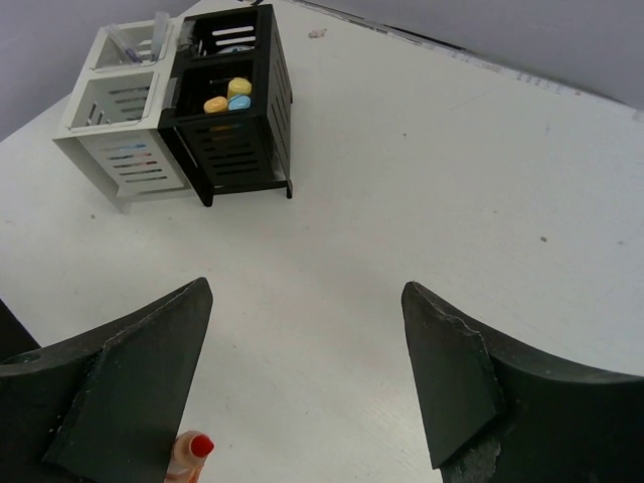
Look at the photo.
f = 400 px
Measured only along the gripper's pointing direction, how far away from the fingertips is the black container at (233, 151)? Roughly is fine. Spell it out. twenty-six centimetres
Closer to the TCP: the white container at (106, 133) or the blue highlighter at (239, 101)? the blue highlighter
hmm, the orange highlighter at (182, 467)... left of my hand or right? left
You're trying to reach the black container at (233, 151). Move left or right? left
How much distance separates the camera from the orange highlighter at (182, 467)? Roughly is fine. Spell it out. fourteen centimetres
